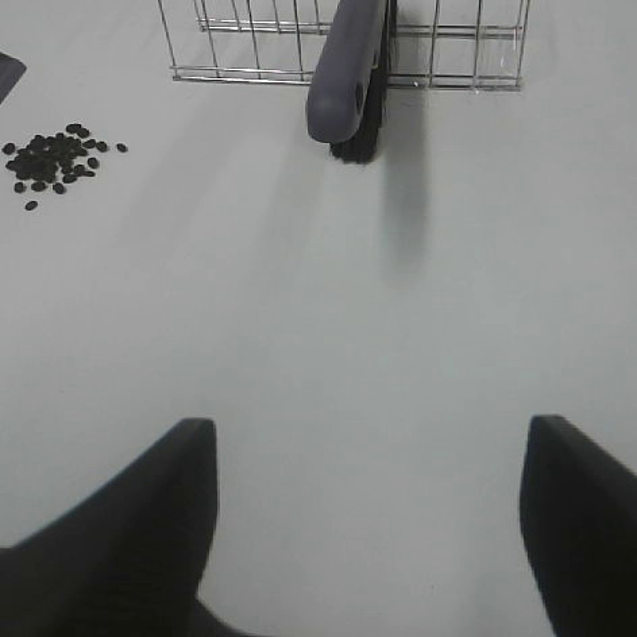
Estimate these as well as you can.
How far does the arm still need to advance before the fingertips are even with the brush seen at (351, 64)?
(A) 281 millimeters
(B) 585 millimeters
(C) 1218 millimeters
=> A
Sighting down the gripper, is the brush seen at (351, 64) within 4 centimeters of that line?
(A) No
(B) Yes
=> A
